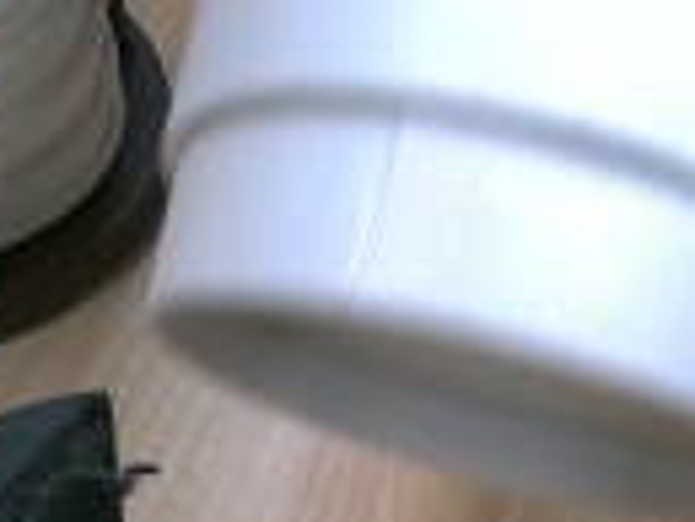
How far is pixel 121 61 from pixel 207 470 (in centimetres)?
9.3

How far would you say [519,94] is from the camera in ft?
0.26

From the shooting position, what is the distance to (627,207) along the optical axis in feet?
0.26

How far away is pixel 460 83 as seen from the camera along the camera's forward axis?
8.0cm

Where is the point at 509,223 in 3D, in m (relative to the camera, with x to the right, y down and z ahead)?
(0.011, -0.002, 0.079)

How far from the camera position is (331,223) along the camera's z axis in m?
0.08

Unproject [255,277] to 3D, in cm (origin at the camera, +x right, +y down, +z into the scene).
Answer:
(-0.6, 0.1, 8.5)

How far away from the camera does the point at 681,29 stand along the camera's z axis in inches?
3.12

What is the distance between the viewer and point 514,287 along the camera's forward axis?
79 mm

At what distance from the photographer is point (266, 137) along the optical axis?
0.288 feet

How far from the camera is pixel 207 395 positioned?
0.22 metres

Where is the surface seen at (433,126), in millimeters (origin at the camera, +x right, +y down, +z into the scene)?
(6, -9, 81)

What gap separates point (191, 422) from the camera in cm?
21.9
